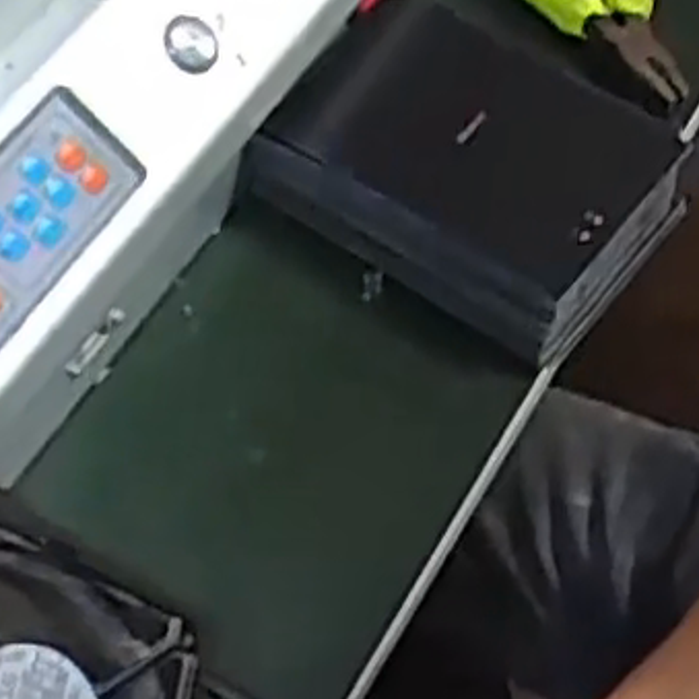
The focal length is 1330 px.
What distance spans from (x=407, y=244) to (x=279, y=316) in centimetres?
6.1

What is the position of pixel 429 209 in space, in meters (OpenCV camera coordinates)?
(0.032, -0.056, 0.530)

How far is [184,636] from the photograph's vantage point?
446 mm

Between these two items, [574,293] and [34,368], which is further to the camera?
[574,293]

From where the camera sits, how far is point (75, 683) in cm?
40.3

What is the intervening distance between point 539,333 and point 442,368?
44mm

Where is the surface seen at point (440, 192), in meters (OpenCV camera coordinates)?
(0.036, -0.062, 0.533)

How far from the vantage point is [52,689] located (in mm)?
396

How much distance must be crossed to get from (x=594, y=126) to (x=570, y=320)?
0.092 meters

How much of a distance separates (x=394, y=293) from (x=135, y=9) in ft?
0.496

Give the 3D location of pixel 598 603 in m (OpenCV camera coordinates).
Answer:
(0.121, 0.123, 0.639)

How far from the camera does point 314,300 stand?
557 millimetres

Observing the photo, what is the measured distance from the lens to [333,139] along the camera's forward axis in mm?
539

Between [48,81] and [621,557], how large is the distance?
33.5cm

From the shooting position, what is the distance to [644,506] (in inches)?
25.04

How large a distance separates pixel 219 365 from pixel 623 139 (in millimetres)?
194

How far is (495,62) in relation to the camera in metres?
0.564

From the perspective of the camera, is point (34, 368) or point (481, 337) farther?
point (481, 337)

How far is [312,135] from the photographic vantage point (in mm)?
541

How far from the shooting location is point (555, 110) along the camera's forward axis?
0.559 meters

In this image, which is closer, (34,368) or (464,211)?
(34,368)
